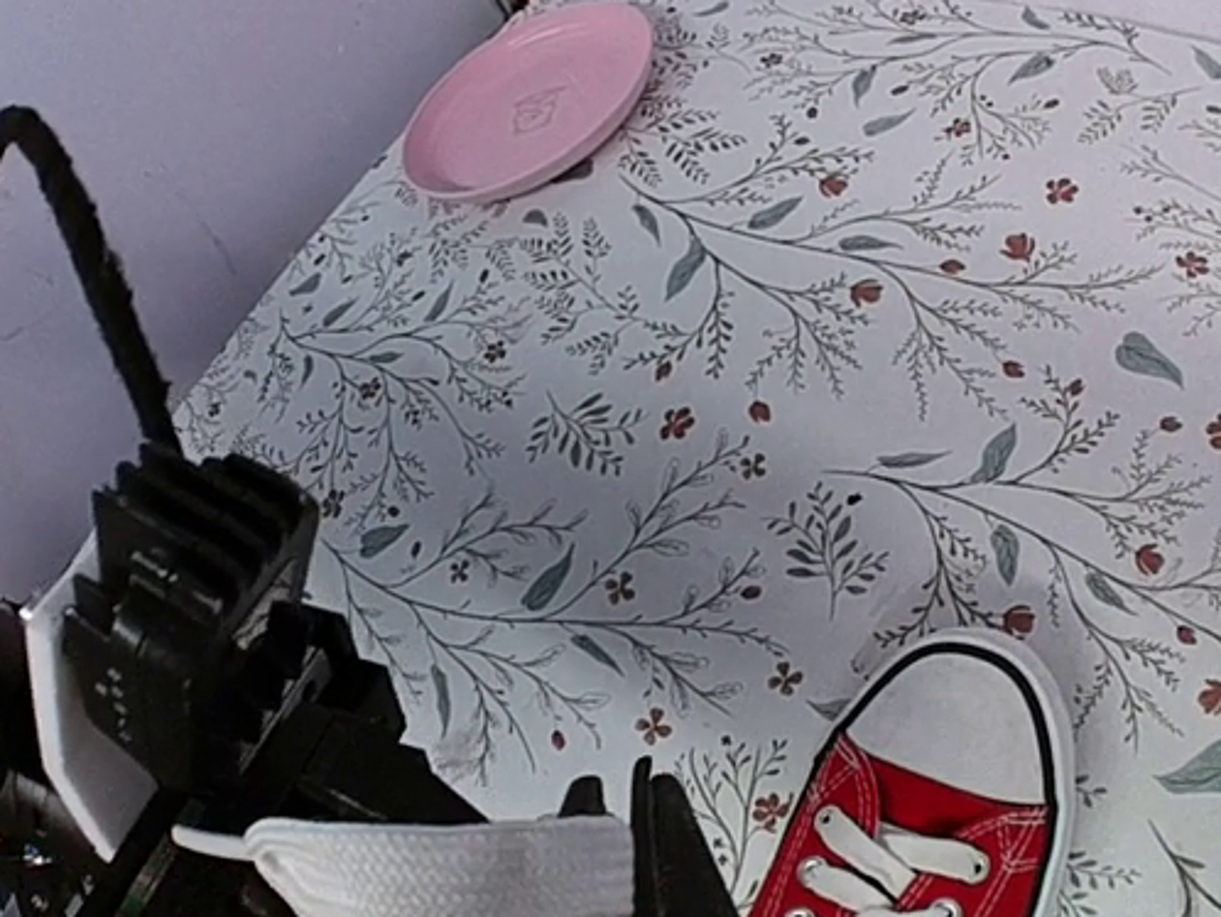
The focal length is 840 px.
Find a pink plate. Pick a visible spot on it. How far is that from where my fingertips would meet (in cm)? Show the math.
Where the fingertips would meet: at (627, 807), depth ≈ 9.3 cm
Pink plate: at (533, 101), depth ≈ 57.3 cm
Forward = object depth − fingertip depth = 57.3 − 9.3 = 48.0 cm
Right of the fingertips ≈ -6.0 cm
Down from the fingertips ≈ -25.0 cm
Distance = √(forward² + right² + down²) = √(48.0² + (-6.0)² + (-25.0)²) = 54.5 cm
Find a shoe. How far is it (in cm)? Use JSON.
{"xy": [920, 861], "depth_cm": 19.8}
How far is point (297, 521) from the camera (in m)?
0.103
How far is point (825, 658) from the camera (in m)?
0.289
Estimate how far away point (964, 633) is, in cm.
23.2
